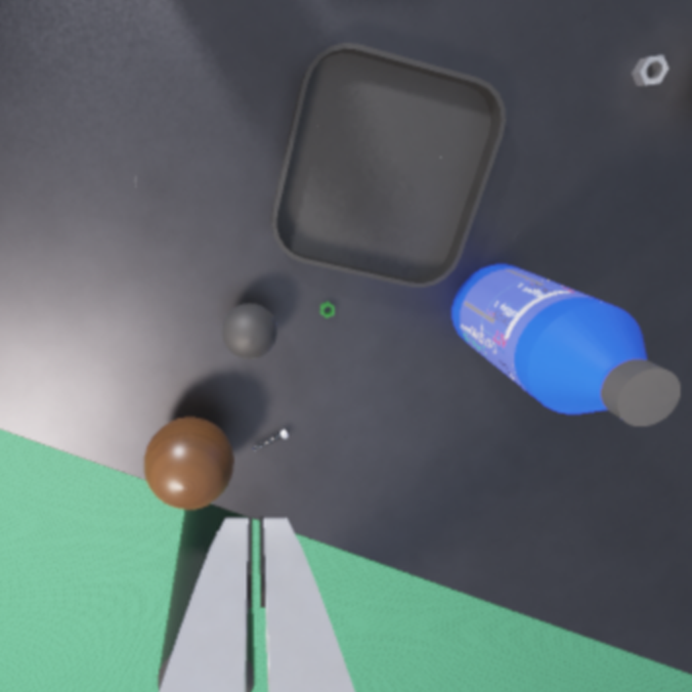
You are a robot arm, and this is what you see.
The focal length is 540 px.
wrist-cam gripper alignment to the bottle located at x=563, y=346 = 163 millimetres to the right, 0 millimetres up
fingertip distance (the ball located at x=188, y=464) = 277 millimetres
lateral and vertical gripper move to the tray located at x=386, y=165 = 89 millimetres to the right, 107 millimetres up
